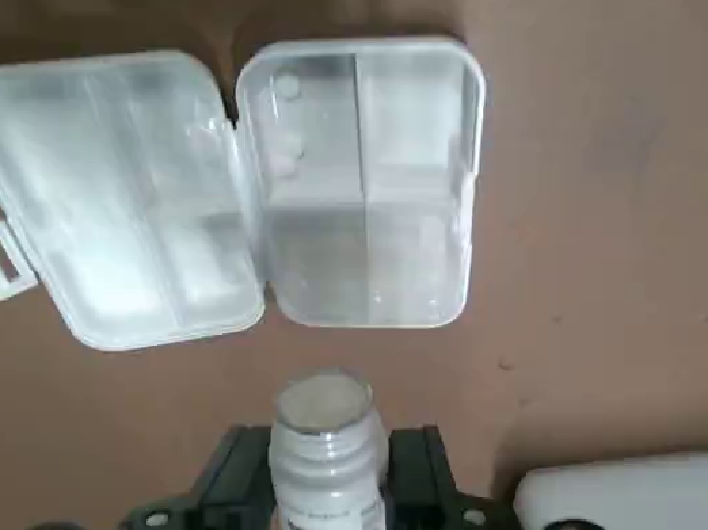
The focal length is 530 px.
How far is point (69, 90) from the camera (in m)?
0.149
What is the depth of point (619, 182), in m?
0.202
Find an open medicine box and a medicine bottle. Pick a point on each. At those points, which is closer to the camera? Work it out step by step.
Open medicine box: at (366, 186), depth ≈ 17.8 cm
Medicine bottle: at (323, 485), depth ≈ 11.6 cm
Comparison: 11.6 < 17.8
Closer: medicine bottle
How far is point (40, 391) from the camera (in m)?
0.261
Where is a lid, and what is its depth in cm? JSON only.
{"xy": [106, 198], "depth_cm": 17.6}
